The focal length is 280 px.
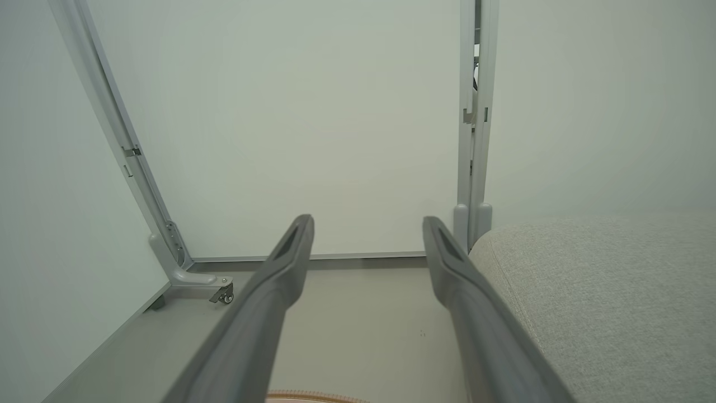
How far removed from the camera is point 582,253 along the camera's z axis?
0.35m

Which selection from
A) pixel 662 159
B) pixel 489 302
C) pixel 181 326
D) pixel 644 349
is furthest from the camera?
pixel 181 326

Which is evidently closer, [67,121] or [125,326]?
[67,121]

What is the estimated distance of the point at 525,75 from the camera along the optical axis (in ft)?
2.08

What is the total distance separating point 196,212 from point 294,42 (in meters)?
0.63

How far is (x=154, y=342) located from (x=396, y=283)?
0.73m

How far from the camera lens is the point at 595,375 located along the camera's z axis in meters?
0.22

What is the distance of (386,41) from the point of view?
0.65 m

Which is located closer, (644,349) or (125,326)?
(644,349)

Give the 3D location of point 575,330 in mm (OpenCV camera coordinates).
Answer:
(218, 130, 265)

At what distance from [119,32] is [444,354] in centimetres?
116.9

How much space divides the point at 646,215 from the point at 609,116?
0.37 m

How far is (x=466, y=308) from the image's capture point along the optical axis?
0.234 ft

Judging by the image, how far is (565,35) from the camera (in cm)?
59.1

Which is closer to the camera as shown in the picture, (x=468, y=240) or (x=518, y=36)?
(x=518, y=36)

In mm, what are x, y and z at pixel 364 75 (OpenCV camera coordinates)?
(19, -316, 686)

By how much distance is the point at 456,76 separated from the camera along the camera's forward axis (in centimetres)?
66.2

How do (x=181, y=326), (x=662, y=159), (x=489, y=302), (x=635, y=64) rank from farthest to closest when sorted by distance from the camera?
(x=181, y=326) > (x=662, y=159) > (x=635, y=64) > (x=489, y=302)

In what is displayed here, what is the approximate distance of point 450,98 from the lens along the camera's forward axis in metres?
0.68

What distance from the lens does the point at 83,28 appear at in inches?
26.39

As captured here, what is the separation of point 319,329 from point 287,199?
389 millimetres

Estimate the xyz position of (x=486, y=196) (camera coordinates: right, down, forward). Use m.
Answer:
(0.363, -0.011, 0.765)

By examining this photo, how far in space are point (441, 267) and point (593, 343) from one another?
0.914ft
